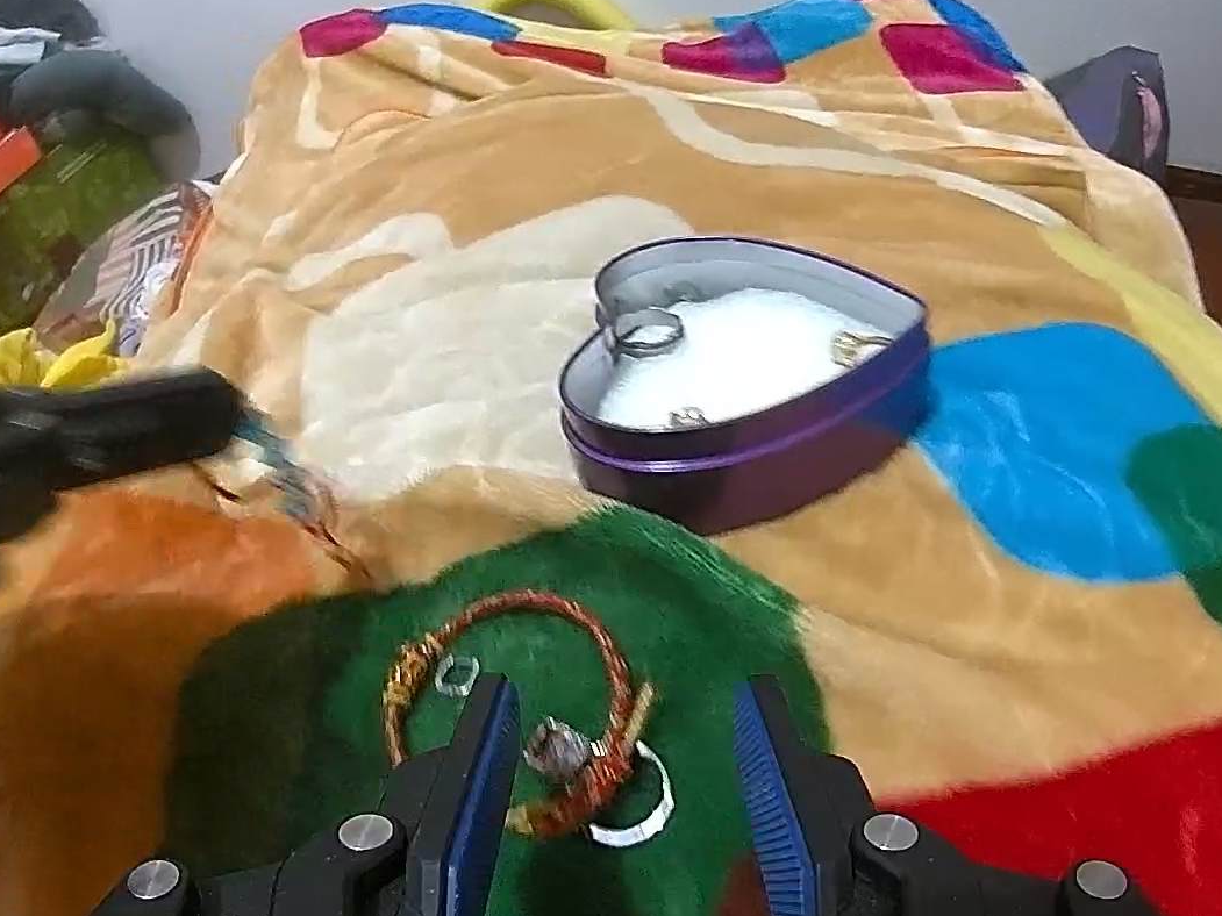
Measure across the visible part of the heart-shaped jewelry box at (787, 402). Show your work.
Real size ~ 8.8 cm
Edges: (597, 332), (900, 445)
Apparent size = sqrt((900 - 597)**2 + (445 - 332)**2) = 323 px
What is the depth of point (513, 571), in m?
0.177
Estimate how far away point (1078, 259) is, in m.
0.222
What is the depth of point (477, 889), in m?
0.079
